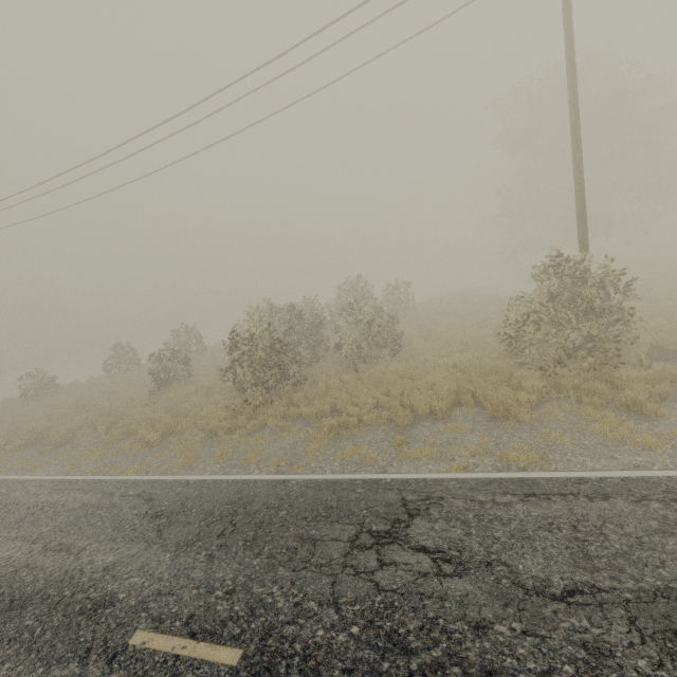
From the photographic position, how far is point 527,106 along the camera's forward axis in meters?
27.8

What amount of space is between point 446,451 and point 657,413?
14.9 feet

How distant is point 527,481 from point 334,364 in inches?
425

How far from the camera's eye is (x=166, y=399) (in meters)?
16.5

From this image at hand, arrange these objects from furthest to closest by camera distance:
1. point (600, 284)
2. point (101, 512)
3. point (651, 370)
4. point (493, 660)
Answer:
1. point (600, 284)
2. point (651, 370)
3. point (101, 512)
4. point (493, 660)

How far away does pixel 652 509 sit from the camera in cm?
495

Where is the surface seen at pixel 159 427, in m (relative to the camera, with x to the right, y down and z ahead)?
(-6.53, 3.25, 12.32)

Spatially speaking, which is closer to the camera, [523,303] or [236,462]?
[236,462]

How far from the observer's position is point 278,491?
7.34 metres

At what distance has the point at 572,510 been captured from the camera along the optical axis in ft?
17.1

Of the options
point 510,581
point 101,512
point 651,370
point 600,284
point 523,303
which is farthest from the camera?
point 523,303

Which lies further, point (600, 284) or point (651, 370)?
point (600, 284)

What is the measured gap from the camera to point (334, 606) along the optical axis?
4.50m

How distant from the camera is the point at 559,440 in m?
7.20

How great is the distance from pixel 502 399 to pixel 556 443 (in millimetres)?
1551

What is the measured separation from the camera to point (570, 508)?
5.27 m

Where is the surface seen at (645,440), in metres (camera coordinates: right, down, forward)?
(5.92, 1.97, 6.52)

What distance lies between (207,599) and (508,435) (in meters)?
6.71

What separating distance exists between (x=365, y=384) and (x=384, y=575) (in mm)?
7939

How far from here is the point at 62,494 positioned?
30.4 feet

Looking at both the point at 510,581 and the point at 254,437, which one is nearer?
the point at 510,581

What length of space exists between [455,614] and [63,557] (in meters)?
7.31

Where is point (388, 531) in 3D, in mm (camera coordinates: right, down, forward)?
(826, 3175, 5566)
